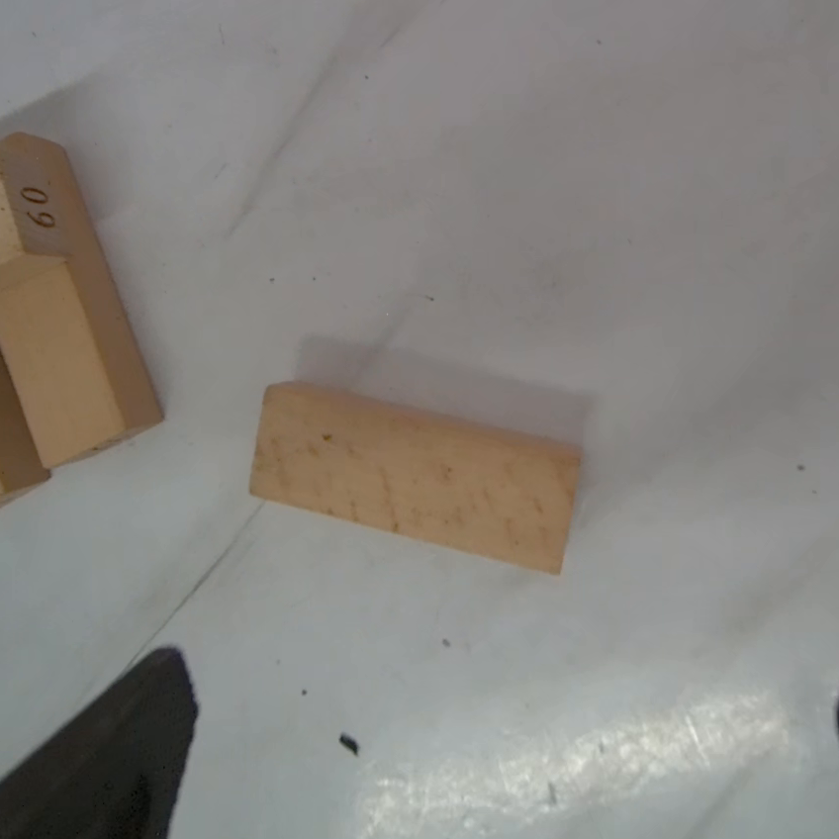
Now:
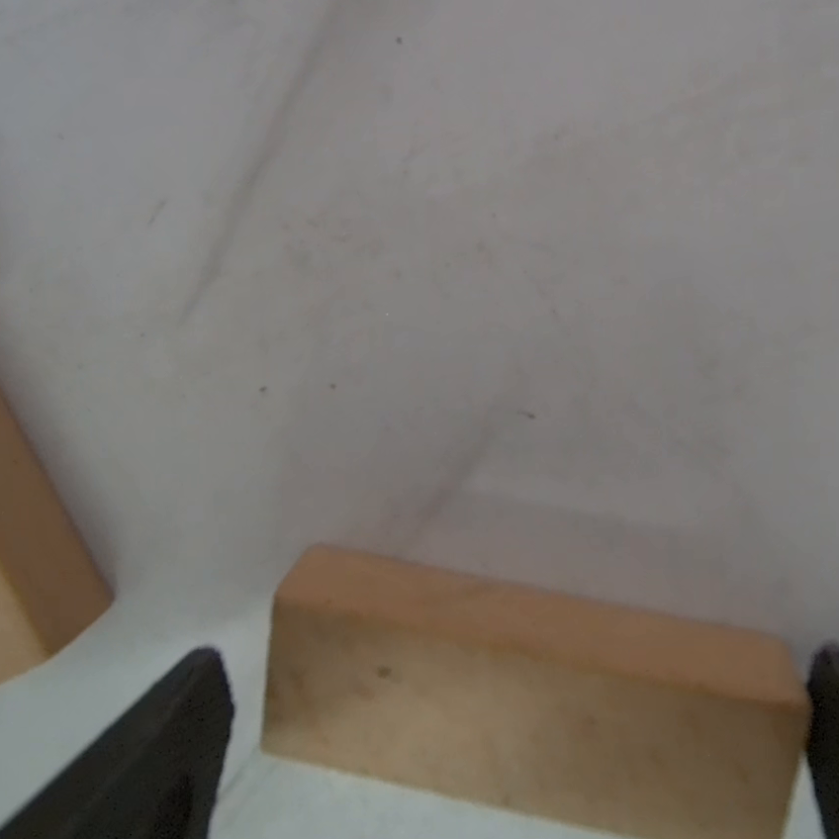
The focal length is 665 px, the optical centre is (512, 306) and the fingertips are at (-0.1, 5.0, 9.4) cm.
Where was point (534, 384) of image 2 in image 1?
[434, 279]
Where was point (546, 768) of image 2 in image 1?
[420, 503]
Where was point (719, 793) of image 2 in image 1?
[525, 520]
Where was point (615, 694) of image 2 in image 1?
[463, 451]
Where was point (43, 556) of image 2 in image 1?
[128, 374]
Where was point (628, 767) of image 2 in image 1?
[470, 501]
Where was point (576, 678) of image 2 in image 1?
[440, 440]
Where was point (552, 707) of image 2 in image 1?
[426, 460]
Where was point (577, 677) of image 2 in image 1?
[441, 440]
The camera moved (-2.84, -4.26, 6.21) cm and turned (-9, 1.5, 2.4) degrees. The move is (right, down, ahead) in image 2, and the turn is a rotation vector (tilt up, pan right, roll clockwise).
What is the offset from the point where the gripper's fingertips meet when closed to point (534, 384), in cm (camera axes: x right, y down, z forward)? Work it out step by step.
In image 1: (434, 279)
Lens distortion: small
With the camera's turn undone = (434, 279) rotated by (9, -1.5, -2.4) degrees = (411, 176)
Shift in y = 176 - 384 = -208 px
Pixels from centre = 176 - 306 = -130 px
Depth = (focal length * move down - pixels from centre * move ahead) / shift = (665 * (-4.26) - (-130) * 6.21) / (-208) = (-2832.9 - (-807.3)) / (-208) = -2025.6 / (-208) = 9.7 cm
Right of the camera = (x - centre x) * depth / focal length = (534 - 512) * 9.7 / 665 = 0.3 cm
Down from the camera = (y - centre y) * depth / focal length = (384 - 306) * 9.7 / 665 = 1.1 cm
From the fingertips = (right, down, depth) - fingertips = (0.3, 1.1, 9.7) - (-0.1, 5.0, 9.4) = (0.4, -3.9, 0.3) cm
Would closing now pinch that exact spot? no
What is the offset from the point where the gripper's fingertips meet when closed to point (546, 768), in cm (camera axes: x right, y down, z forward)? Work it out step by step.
In image 1: (420, 503)
Lens distortion: small
With the camera's turn undone = (420, 503) rotated by (9, -1.5, -2.4) degrees = (411, 398)
Shift in y = 398 - 768 = -370 px
Pixels from centre = 398 - 306 = 92 px
Depth = (focal length * move down - pixels from centre * move ahead) / shift = (665 * (-4.26) - 92 * 6.21) / (-370) = (-2832.9 - 571.32) / (-370) = -3404.22 / (-370) = 9.2 cm
Right of the camera: about 0.5 cm
Down from the camera: about 6.0 cm
From the fingertips = (right, down, depth) - fingertips = (0.5, 6.0, 9.2) - (-0.1, 5.0, 9.4) = (0.6, 1.0, -0.2) cm
Would closing now pinch that exact spot? yes
